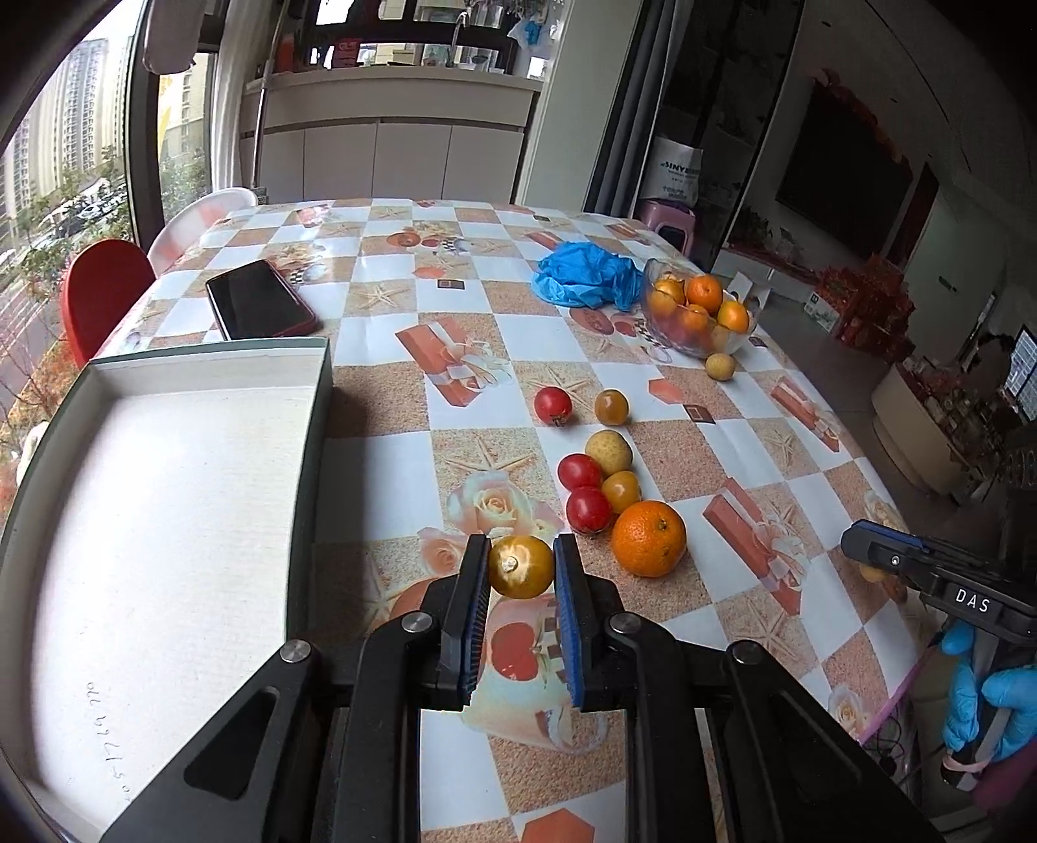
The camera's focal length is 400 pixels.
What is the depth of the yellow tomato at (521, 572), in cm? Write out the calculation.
Actual span ≈ 1.9 cm
Edges: (521, 534), (521, 599)
Span in the image = 599 - 534 = 65 px
Depth = focal length × actual span / span in the image = 400 × 1.9 / 65 = 11.7 cm
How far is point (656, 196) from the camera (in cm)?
145.3
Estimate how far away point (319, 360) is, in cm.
21.9
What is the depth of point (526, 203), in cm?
139.3
